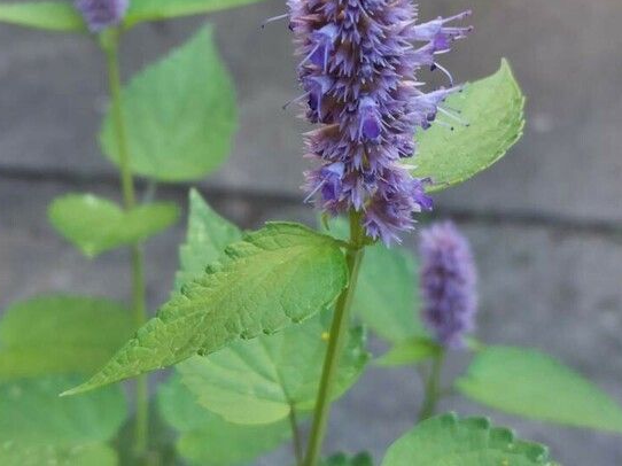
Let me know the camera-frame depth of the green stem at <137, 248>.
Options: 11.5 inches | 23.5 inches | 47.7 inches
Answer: 23.5 inches
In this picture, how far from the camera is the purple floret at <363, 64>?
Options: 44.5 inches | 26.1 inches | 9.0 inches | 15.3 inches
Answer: 15.3 inches
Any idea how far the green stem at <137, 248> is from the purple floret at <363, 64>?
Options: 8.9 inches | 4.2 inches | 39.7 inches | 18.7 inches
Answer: 8.9 inches
